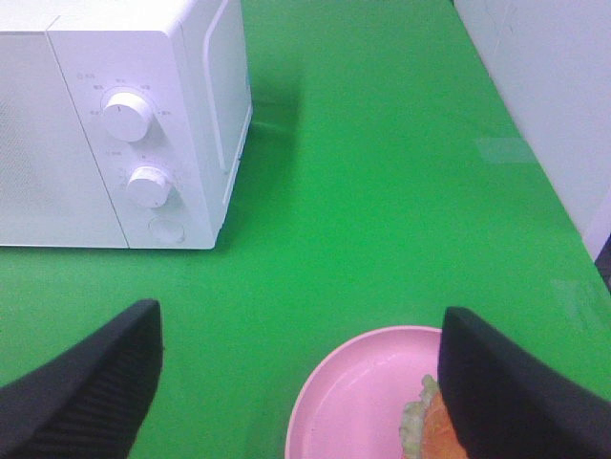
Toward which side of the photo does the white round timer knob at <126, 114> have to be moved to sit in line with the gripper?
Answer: Right.
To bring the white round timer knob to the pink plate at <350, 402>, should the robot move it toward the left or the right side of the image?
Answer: Right.
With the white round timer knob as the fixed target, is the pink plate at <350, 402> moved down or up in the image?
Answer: Up.
